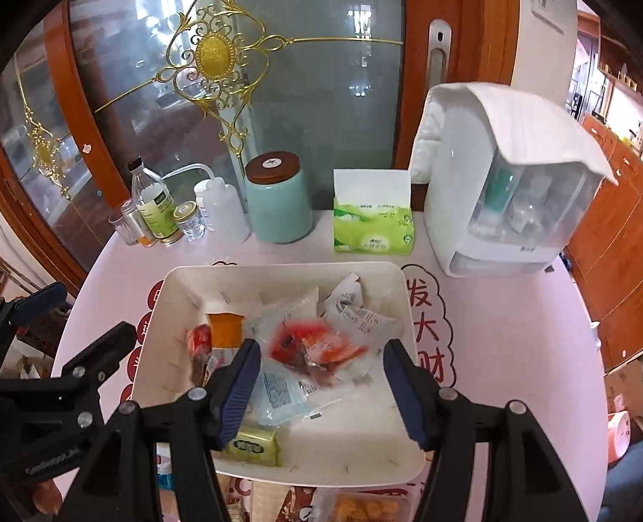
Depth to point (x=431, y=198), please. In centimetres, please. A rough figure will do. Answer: 39 centimetres.
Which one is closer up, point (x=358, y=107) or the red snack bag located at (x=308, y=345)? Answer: The red snack bag located at (x=308, y=345).
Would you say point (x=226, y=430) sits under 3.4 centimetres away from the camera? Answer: Nope.
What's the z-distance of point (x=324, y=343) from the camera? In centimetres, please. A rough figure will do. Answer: 27 centimetres.
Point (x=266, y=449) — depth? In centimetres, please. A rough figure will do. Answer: 22 centimetres.
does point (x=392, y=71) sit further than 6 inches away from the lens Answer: Yep.
